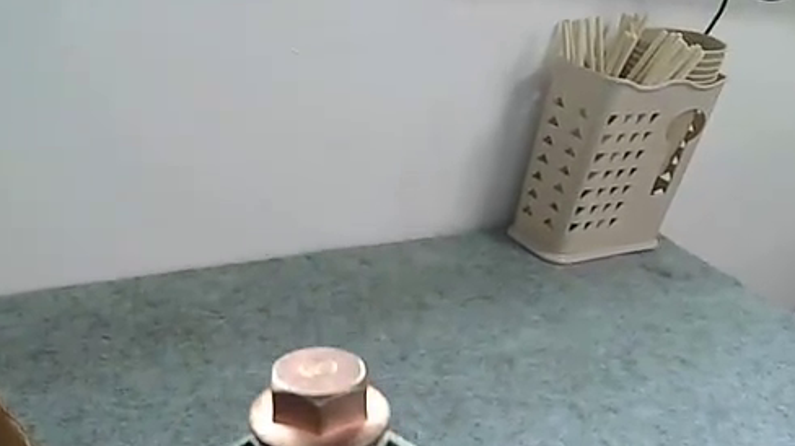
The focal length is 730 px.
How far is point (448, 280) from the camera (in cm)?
59.5
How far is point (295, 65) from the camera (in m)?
0.502
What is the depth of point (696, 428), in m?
0.477
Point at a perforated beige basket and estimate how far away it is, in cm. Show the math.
Location: (614, 144)
Opposite edges: (591, 257), (635, 85)
Apparent span = sqrt((635 - 591)**2 + (257 - 85)**2) = 178 px
Physical span ~ 15.6 cm
Distance = focal length * physical span / apparent span = 730 * 15.6 / 178 = 64.0 cm
